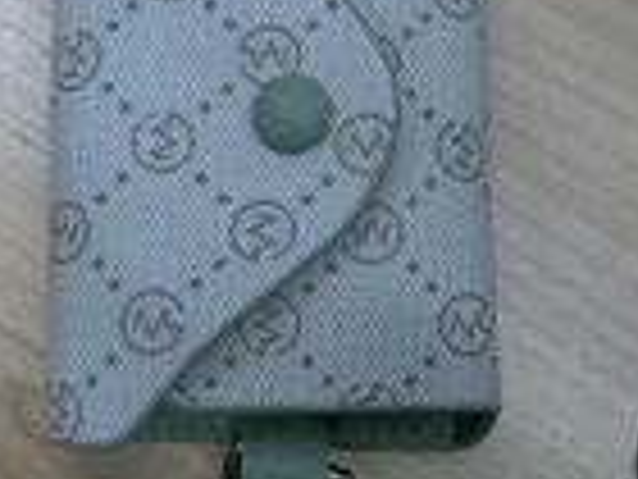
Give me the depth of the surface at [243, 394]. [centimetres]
13.3 centimetres, roughly.
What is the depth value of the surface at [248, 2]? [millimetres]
Estimated at 137 millimetres.
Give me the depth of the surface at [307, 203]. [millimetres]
Close to 133 millimetres.
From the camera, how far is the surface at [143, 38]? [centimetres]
I'd estimate 13.5 centimetres.
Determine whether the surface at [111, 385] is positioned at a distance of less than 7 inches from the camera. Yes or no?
yes
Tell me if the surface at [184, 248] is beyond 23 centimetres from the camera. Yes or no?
no
